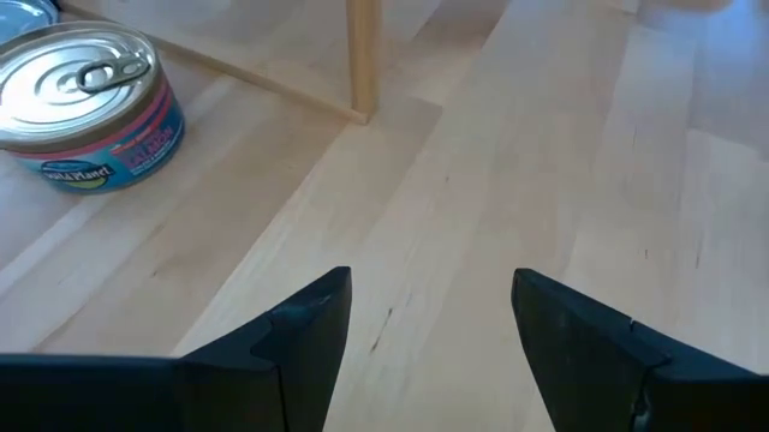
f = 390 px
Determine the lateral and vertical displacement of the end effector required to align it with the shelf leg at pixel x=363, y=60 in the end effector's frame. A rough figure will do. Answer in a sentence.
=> The sideways and vertical offset from the gripper's axis to the shelf leg at pixel x=363, y=60 is 2cm to the left and 6cm up.
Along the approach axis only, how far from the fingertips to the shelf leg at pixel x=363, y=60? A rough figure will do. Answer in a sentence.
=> The gripper's remaining advance to be level with the shelf leg at pixel x=363, y=60 is 11cm.
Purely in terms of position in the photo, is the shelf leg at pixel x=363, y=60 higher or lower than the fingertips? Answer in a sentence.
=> In the photo, the shelf leg at pixel x=363, y=60 appears higher than the fingertips.
